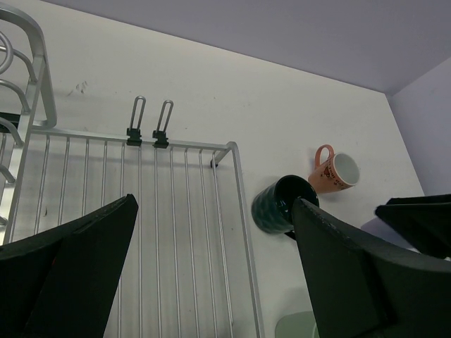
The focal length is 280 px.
### Turned upside down, would this picture show the mug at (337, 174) on the gripper's left? Answer in JSON.
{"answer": "yes"}

### Would the centre of the photo get closer to the mug if the mug were nudged slightly rightward? Answer in JSON.
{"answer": "no"}

